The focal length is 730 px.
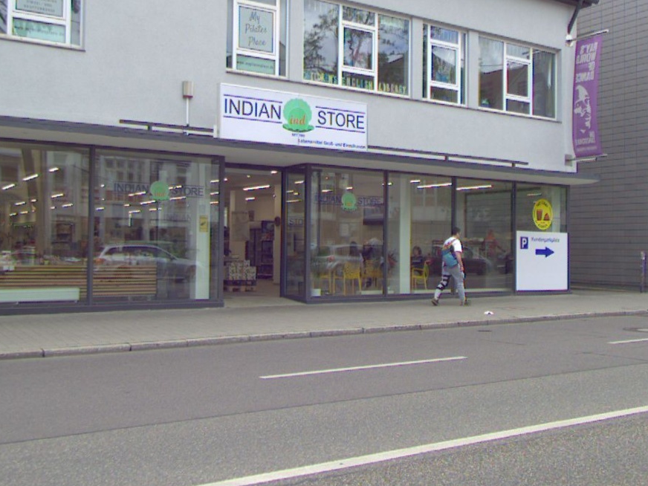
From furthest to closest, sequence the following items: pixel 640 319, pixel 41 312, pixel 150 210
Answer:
pixel 150 210 > pixel 640 319 > pixel 41 312

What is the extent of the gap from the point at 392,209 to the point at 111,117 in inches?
298

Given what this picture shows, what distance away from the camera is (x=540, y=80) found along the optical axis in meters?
21.3

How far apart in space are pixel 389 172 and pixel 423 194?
554cm

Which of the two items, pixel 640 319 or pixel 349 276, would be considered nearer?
pixel 640 319

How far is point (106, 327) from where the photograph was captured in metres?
11.0

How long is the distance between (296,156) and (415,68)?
4021 millimetres

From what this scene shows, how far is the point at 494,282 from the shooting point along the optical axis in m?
19.9

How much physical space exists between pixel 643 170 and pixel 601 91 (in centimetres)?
292

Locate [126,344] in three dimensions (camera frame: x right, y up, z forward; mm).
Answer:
(-2756, -1355, 10030)

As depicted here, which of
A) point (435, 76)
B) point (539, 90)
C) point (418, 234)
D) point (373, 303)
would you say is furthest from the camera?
point (418, 234)

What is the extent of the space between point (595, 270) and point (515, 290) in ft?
21.4

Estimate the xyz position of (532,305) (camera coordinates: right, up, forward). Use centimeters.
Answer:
(422, -123, 1539)

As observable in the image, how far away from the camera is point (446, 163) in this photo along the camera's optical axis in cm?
1735

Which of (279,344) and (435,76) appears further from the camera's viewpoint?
(435,76)

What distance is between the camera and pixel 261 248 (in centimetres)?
2758

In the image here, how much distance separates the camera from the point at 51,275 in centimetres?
1358

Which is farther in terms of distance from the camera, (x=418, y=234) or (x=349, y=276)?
(x=418, y=234)

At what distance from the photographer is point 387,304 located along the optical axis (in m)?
15.0

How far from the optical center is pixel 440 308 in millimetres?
14514

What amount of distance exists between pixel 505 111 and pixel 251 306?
9.35m

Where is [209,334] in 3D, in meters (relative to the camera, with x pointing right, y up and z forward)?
(-1.71, -1.31, 10.84)

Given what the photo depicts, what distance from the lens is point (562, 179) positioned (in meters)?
21.1
